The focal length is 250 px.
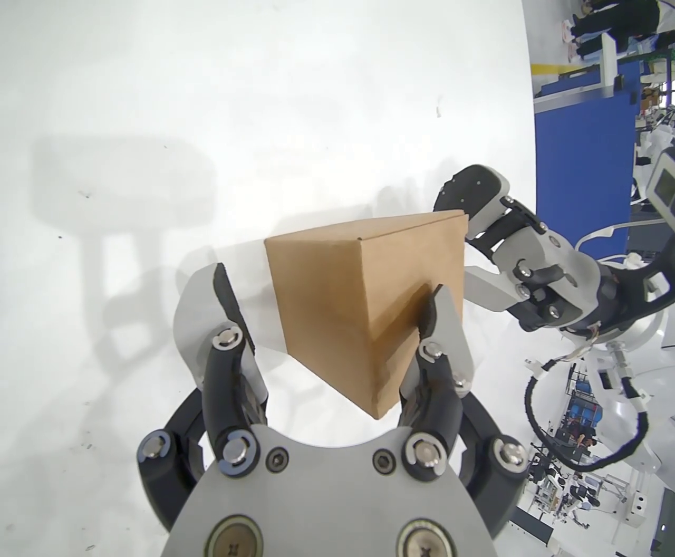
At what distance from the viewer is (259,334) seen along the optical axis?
157 millimetres

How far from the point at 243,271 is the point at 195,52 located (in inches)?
4.33

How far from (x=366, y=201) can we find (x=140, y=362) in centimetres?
17.7

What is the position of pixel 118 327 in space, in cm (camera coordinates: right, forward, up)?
(-9.8, 11.3, -1.9)

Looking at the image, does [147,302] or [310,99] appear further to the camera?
[310,99]

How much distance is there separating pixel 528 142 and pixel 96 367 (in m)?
0.564

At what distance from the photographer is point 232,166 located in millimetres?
133

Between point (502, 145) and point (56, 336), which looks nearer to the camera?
point (56, 336)

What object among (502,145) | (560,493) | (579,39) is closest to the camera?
(502,145)

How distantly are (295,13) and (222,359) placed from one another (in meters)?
0.193

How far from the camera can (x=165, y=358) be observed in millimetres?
127

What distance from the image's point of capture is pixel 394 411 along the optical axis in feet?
0.863

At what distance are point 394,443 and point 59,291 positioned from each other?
0.139 metres

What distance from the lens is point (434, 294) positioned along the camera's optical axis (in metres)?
0.119

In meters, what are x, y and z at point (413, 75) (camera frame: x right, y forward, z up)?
(0.072, 0.204, 0.177)

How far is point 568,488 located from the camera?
13.911 ft

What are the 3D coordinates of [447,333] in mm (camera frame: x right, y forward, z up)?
(47, 99, -19)

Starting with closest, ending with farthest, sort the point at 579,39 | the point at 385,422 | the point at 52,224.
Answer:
the point at 52,224 < the point at 385,422 < the point at 579,39

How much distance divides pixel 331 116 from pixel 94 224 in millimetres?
147

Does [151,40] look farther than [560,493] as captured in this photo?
No

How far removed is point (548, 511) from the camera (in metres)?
4.372

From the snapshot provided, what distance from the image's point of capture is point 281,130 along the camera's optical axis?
0.146 m

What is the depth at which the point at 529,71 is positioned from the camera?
1.139 ft
